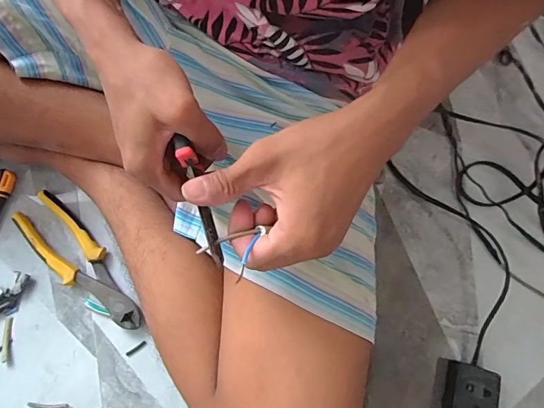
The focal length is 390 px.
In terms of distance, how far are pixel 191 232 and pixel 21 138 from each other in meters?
0.206

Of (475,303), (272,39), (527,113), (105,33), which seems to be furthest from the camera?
(527,113)

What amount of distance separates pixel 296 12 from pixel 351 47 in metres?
0.067

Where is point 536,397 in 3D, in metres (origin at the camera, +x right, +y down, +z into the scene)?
(0.271, 0.203, 0.463)

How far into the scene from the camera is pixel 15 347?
16.14 inches

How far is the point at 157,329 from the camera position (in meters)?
0.340

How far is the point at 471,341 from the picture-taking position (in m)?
0.470

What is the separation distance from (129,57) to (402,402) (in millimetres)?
432

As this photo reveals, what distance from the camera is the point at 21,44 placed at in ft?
1.160

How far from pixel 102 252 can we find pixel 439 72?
1.227ft

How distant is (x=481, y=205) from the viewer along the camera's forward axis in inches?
20.06

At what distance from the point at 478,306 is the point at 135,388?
391mm

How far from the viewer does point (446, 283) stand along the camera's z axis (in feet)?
1.589

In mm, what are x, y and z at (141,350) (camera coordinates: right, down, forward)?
(-148, 164, 424)

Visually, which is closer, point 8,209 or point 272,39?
point 272,39

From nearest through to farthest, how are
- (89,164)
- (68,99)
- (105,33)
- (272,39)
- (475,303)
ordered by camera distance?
1. (105,33)
2. (272,39)
3. (68,99)
4. (89,164)
5. (475,303)

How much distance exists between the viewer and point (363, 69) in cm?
36.9

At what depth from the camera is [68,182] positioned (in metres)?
0.467

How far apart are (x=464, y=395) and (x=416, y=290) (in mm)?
109

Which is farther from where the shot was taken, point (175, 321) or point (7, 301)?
point (7, 301)

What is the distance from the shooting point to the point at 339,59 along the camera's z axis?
35.6cm

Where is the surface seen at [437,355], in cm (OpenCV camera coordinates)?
(17.8, 16.7, 46.8)

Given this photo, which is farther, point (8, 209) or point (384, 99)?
point (8, 209)
